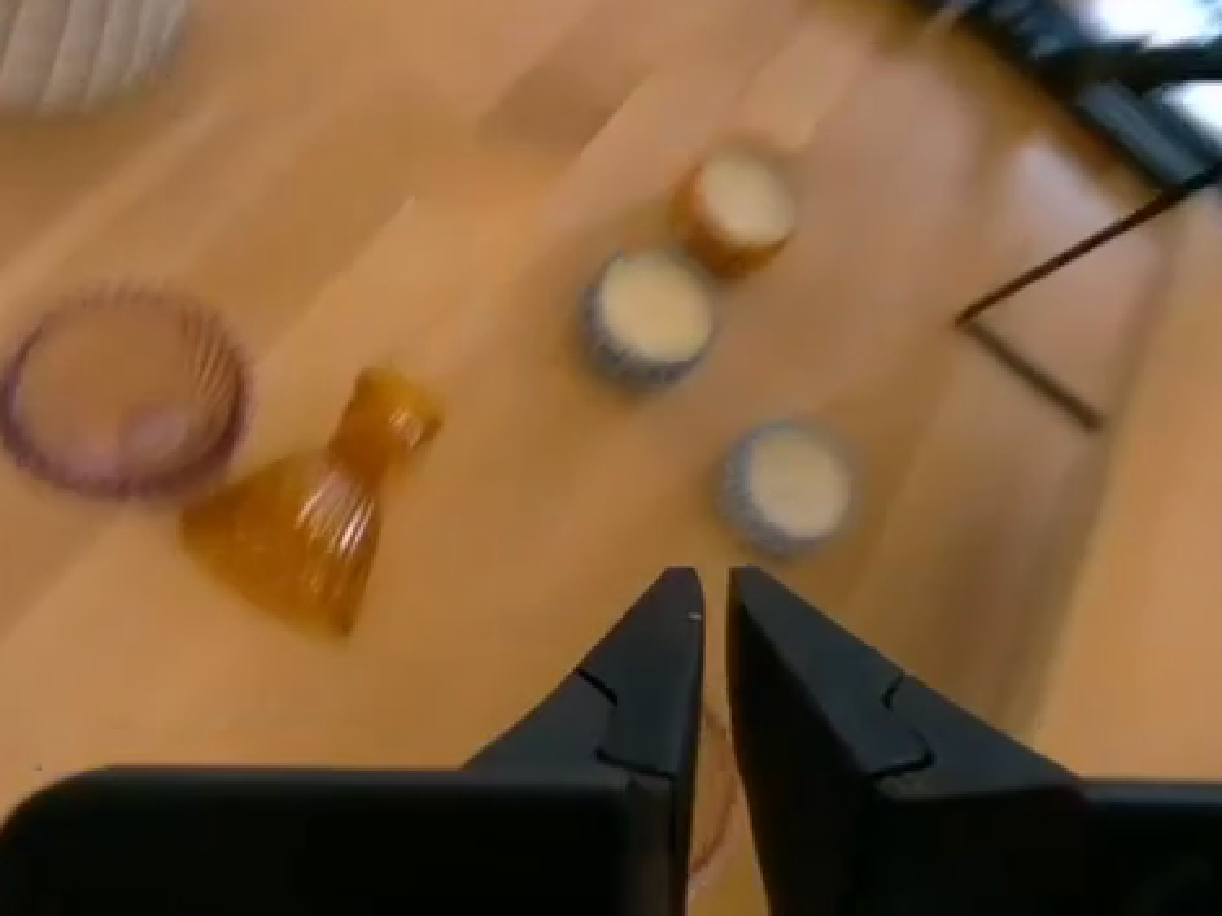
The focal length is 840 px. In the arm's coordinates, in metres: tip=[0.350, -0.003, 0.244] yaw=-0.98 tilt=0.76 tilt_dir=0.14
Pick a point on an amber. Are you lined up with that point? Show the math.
Amber: at (278, 535)
Going straight down, the gripper lands at: (419, 694)
Error right in the picture ≈ -0.059 m
Error up in the picture ≈ 0.049 m
Picture right, in the arm's axes = (cos(yaw), sin(yaw)) = (cos(-0.98), sin(-0.98)) = (0.557, -0.830)
Picture up, in the arm's axes = (-sin(yaw), cos(yaw)) = (0.830, 0.557)
Move = error right * picture right + error up * picture up = -0.059 * (0.557, -0.830) + 0.049 * (0.830, 0.557) = (0.008, 0.076) m
Target = tip + move = (0.350, -0.003) + (0.008, 0.076) = (0.358, 0.073) m
Length of the move = sqrt(0.008^2 + 0.076^2) = 0.076 m
Lined up (within 0.02 m)? 0.076 >= 0.02, so no
